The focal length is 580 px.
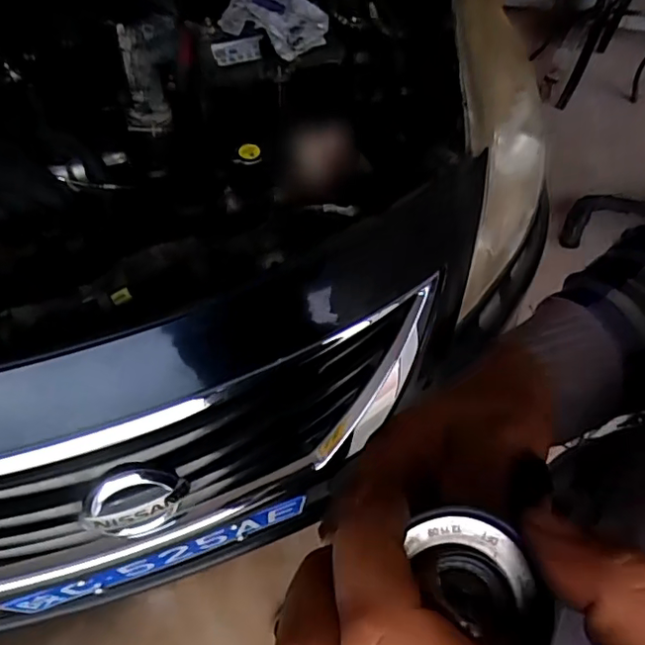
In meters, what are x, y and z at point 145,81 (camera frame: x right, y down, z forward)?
(-0.256, -0.348, 0.817)

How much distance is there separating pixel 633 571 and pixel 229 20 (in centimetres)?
97.3

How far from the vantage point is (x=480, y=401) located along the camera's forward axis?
243mm

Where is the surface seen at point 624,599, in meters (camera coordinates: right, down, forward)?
(0.072, 0.067, 0.142)

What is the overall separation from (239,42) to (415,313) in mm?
515

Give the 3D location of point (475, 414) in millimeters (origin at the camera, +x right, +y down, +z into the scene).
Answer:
(61, 37, 235)

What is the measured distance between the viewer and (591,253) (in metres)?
1.740

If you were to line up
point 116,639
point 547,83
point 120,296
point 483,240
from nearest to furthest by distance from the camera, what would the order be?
point 120,296
point 483,240
point 116,639
point 547,83

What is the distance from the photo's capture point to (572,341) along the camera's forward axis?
0.988ft

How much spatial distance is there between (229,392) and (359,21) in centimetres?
71.1

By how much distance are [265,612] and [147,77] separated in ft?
3.382

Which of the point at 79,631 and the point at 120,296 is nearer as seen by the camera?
the point at 120,296

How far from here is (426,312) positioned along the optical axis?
0.772 m

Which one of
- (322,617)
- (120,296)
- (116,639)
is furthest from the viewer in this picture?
(116,639)

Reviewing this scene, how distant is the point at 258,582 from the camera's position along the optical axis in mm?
1217

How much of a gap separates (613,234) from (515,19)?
104.9 cm

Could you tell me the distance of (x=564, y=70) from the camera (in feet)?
7.094

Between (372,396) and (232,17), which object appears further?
(232,17)

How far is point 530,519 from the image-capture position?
16.4 centimetres

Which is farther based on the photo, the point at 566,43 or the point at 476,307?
the point at 566,43

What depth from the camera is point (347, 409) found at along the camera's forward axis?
2.610 ft

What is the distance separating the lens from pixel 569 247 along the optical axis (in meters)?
1.740

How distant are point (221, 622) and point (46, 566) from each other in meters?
0.571
